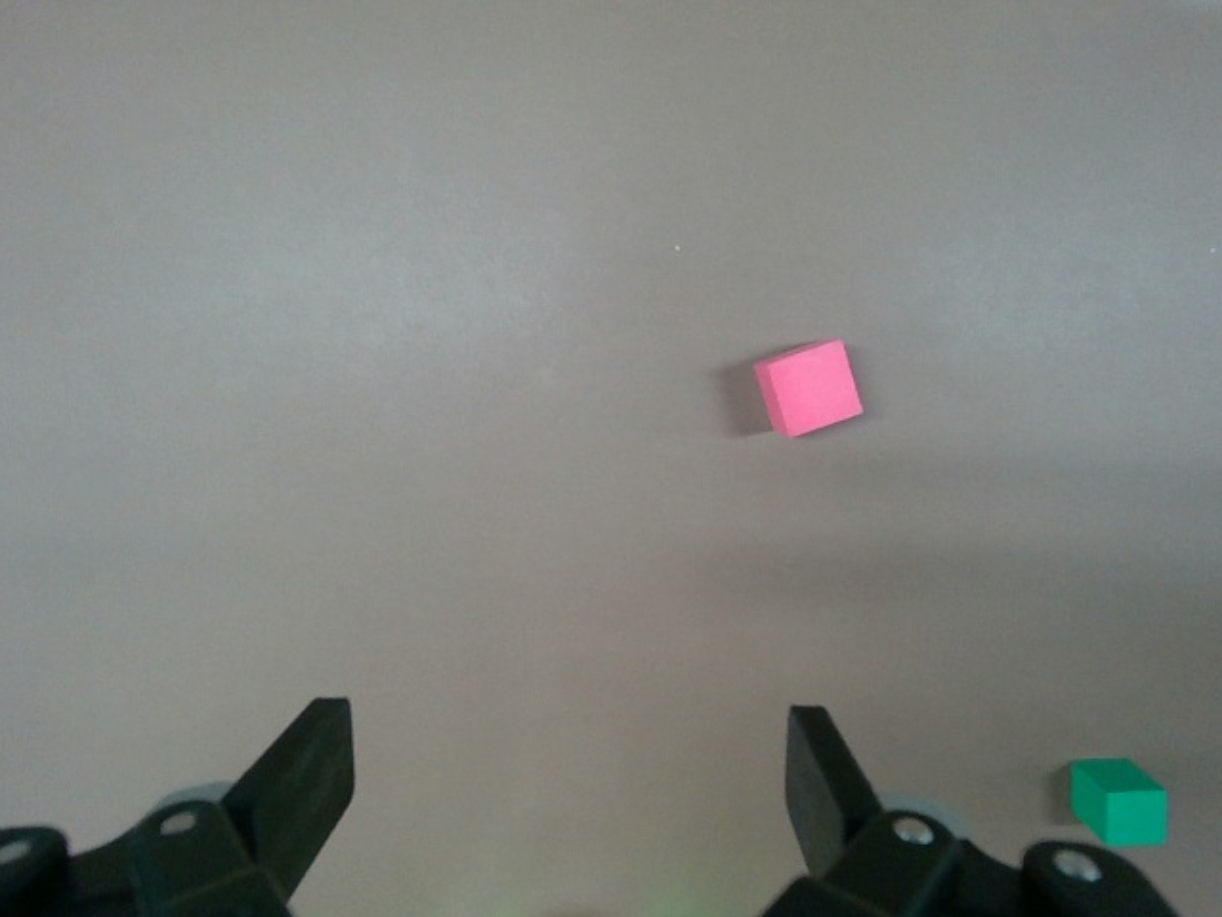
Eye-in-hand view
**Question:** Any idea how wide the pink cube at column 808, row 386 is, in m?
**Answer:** 0.067 m wide.

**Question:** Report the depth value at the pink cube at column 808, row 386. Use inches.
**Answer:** I'd say 22.2 in.

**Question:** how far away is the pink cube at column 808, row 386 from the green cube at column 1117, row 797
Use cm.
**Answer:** Straight line: 43.8 cm.

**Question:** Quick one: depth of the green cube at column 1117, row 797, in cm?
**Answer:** Depth: 61.4 cm.

